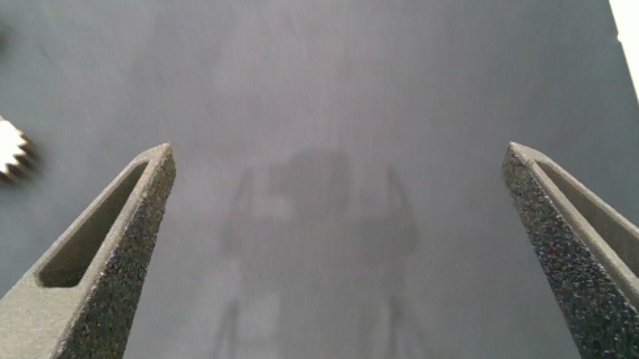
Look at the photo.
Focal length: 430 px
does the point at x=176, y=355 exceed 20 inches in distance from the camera No.
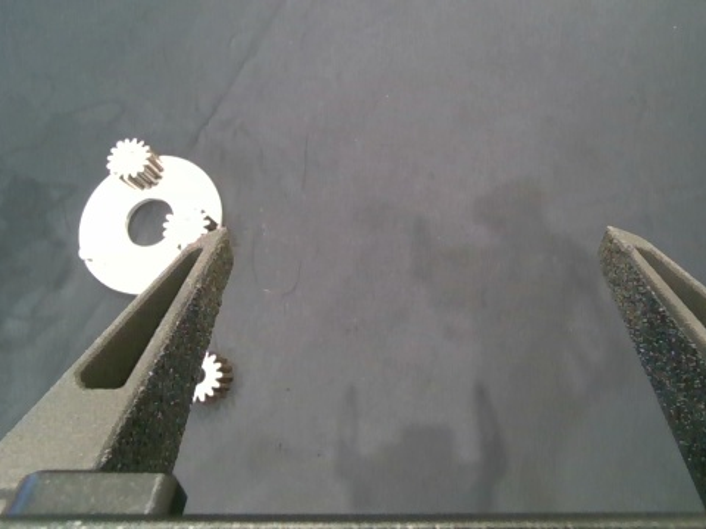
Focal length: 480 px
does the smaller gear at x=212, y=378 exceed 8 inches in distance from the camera Yes.
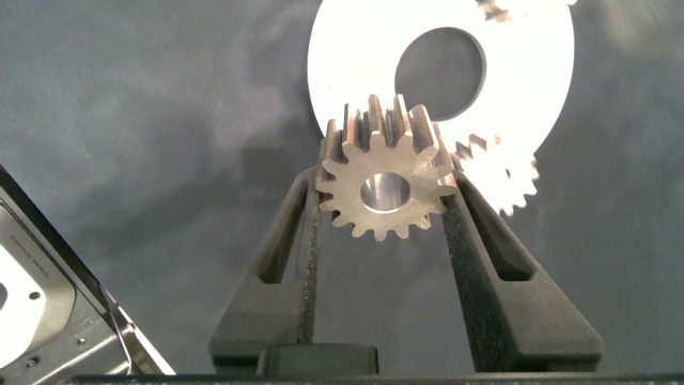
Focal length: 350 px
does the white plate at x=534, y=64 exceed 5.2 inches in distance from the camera Yes.
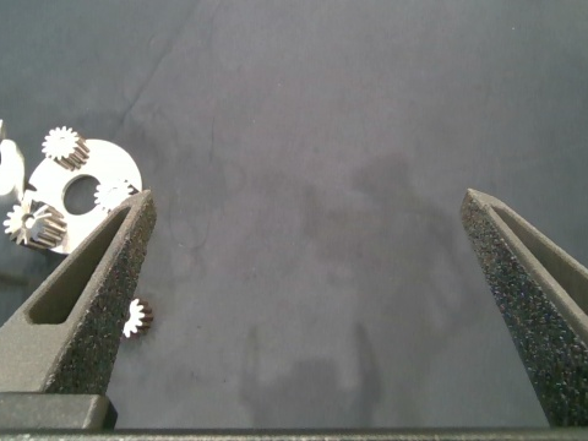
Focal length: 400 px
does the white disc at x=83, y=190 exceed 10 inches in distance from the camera Yes.
